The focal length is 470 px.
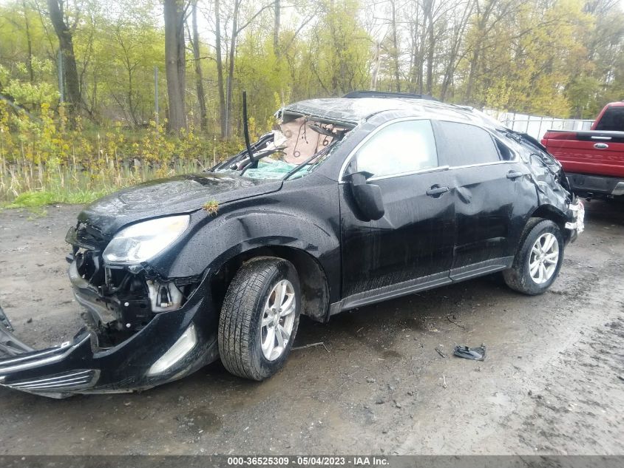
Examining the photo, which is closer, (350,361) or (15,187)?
(350,361)

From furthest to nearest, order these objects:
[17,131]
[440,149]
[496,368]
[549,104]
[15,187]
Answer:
[549,104]
[17,131]
[15,187]
[440,149]
[496,368]

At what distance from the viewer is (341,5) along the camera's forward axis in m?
19.8

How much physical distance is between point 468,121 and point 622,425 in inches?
104

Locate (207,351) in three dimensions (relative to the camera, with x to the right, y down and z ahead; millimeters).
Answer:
(-608, 683, 2714)

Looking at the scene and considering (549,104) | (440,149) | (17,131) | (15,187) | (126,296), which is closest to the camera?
(126,296)

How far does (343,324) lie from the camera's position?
12.8 feet

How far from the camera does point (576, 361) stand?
134 inches

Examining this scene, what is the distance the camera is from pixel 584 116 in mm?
39707

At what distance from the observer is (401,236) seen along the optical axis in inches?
138

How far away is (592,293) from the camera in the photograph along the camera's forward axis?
4846 millimetres

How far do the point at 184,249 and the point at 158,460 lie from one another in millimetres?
1061

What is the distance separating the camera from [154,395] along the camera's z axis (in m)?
2.85

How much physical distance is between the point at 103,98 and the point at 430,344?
26.4 metres

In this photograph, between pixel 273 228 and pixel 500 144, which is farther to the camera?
pixel 500 144

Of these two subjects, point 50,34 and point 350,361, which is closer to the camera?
point 350,361

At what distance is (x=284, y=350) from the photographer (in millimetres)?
3078

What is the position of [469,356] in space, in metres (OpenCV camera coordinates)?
(1.15, 0.90, 3.41)

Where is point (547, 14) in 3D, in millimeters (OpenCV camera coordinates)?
(10813, -10082, 21478)

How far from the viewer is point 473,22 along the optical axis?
1751 cm

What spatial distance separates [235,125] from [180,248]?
69.9 ft

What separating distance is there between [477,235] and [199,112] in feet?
74.6

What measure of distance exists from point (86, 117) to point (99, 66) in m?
5.52
